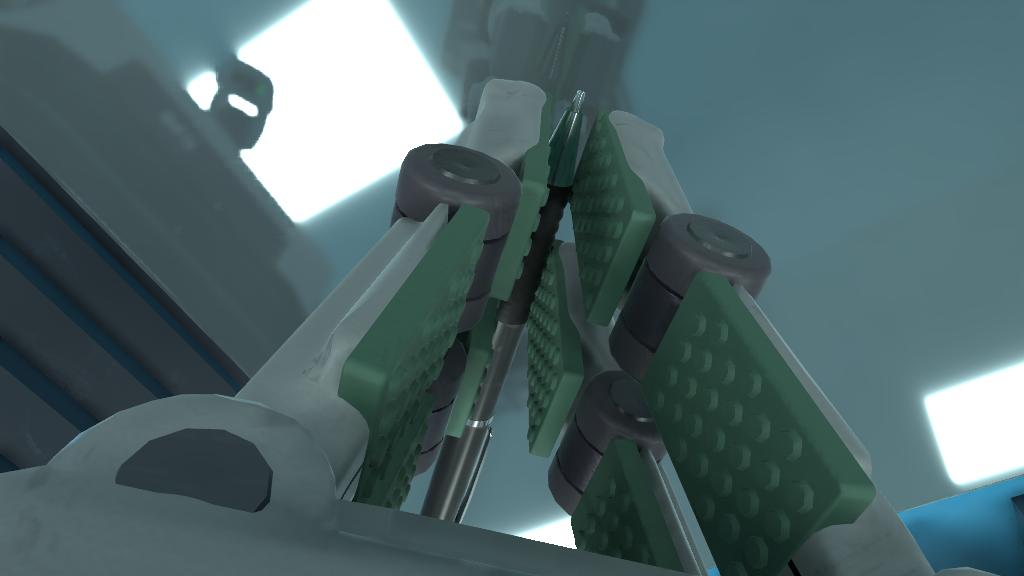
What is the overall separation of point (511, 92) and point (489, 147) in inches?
1.05

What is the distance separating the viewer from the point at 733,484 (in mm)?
70

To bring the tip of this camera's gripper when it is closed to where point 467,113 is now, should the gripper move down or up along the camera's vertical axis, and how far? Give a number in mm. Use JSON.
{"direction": "up", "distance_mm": 37}

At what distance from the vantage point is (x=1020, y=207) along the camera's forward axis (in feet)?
0.581

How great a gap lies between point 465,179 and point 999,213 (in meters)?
0.166

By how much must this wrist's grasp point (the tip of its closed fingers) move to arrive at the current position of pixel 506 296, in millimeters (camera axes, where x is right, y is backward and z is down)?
(-6, 28, 9)

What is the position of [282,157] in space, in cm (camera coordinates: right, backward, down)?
(-6.1, -17.7, -3.4)

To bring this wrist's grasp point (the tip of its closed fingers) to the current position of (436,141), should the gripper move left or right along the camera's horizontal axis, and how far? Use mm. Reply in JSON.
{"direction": "left", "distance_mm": 24}

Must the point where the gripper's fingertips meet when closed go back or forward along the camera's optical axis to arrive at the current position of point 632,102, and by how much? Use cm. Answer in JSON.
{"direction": "forward", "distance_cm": 3.7}

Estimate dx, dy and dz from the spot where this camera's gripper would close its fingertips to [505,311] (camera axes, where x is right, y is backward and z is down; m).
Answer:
(-0.006, -0.017, 0.012)

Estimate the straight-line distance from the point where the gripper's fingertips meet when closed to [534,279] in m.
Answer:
0.015

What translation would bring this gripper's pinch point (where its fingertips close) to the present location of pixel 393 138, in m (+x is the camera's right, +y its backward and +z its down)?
(-0.036, -0.044, -0.031)

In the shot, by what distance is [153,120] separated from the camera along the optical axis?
0.567 feet

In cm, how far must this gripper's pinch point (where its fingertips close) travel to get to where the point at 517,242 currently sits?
3.4

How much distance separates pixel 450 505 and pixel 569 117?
0.109 meters

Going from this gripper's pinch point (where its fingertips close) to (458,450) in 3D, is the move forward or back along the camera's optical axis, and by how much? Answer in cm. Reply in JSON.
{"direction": "forward", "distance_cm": 4.0}

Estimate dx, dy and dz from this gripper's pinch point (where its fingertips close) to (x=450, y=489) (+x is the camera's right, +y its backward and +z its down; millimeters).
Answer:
(-21, -48, 60)

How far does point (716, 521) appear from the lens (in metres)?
0.072

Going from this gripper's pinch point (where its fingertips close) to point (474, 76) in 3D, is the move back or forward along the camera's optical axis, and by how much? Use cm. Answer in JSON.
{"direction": "forward", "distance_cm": 3.5}

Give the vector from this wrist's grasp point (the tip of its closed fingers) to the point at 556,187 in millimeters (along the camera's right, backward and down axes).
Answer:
(4, -2, -12)
